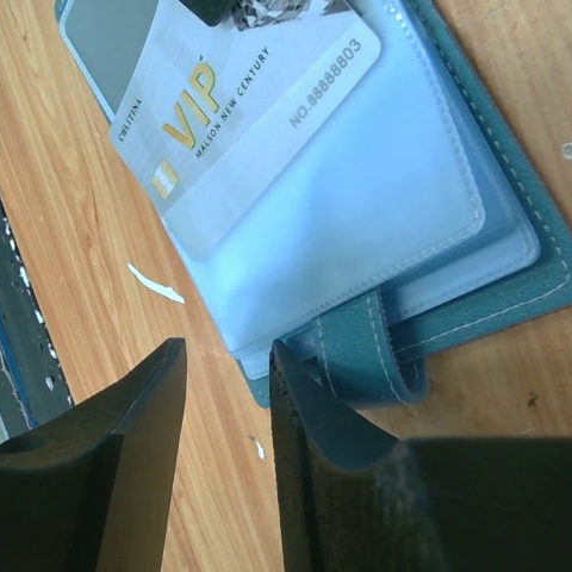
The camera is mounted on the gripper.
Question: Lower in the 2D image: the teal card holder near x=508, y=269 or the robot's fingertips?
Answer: the robot's fingertips

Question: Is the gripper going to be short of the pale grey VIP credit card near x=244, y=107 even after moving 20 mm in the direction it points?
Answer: yes

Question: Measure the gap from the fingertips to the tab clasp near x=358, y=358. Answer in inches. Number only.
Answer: 1.8

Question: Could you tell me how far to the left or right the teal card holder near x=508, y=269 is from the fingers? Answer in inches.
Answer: 2.1 to the right

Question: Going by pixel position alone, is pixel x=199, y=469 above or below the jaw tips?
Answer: below

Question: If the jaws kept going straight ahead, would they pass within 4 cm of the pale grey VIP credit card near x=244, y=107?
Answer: no

